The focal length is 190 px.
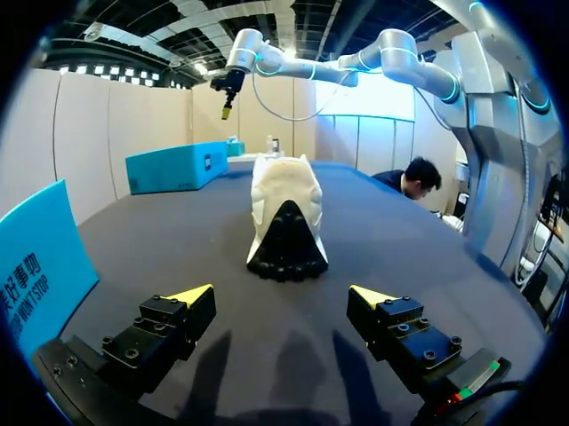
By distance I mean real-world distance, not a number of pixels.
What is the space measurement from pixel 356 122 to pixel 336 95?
492mm

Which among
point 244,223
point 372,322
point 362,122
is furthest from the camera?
point 362,122

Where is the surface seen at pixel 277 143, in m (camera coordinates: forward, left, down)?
(2.076, 0.055, -0.866)

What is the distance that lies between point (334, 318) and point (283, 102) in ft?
8.077

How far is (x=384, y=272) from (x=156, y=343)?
23.1 centimetres

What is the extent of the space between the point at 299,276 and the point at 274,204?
0.273ft

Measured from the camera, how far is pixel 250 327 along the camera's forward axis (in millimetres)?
137

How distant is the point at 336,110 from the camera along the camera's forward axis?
1.662m

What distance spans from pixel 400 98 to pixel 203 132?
2616 millimetres

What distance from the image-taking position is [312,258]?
19.3 cm

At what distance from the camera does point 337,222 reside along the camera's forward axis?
328 mm

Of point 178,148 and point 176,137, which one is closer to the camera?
point 178,148

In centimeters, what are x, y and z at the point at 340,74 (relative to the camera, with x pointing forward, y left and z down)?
(63.5, -26.2, -64.1)

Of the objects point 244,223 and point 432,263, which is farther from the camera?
point 244,223

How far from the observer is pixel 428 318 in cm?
12.4

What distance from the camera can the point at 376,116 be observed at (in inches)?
55.82

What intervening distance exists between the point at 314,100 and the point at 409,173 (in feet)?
5.182

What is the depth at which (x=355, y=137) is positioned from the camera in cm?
201.5

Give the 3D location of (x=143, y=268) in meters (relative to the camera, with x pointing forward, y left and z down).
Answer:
(0.192, 0.183, 0.067)

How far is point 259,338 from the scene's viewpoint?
0.128 m

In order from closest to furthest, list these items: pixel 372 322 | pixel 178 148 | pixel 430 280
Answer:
pixel 372 322, pixel 430 280, pixel 178 148

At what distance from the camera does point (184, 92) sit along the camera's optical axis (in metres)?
2.162
